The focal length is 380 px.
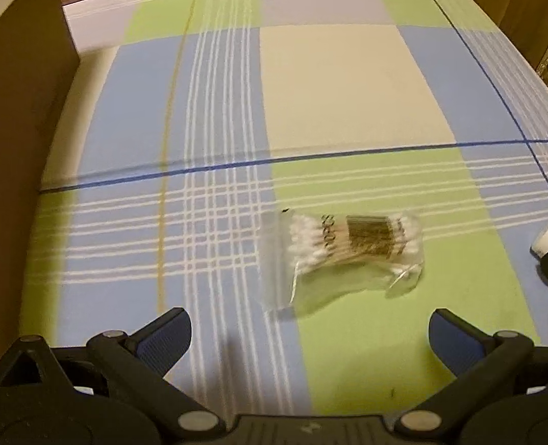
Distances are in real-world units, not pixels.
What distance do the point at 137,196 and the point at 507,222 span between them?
255 millimetres

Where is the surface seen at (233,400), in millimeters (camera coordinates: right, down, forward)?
(-22, 91, 179)

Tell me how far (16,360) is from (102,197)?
0.182 m

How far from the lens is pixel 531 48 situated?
2.307 ft

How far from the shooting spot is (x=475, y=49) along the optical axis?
13.02 inches

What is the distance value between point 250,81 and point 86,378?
266 millimetres

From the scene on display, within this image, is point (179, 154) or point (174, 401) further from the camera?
point (179, 154)

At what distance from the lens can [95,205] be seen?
0.241 metres

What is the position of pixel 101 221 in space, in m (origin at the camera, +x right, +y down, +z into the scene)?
(-0.115, 0.000, 0.234)

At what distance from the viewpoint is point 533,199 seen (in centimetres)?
23.9

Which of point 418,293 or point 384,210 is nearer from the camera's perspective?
point 418,293

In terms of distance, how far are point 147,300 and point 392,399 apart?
0.477 ft

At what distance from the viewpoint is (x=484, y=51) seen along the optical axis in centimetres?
33.1

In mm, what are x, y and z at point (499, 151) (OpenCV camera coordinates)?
(178, -57, 261)

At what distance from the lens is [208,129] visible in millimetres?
272

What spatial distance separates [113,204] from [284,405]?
16.7cm

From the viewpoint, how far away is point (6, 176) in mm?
200

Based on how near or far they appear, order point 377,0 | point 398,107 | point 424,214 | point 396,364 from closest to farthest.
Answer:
point 396,364 < point 424,214 < point 398,107 < point 377,0

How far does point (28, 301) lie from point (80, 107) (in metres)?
0.171

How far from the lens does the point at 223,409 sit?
176mm

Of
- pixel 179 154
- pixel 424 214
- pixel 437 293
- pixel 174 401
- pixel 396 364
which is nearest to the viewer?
pixel 174 401

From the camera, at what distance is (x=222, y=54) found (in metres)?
0.317

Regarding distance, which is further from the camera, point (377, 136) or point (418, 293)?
point (377, 136)
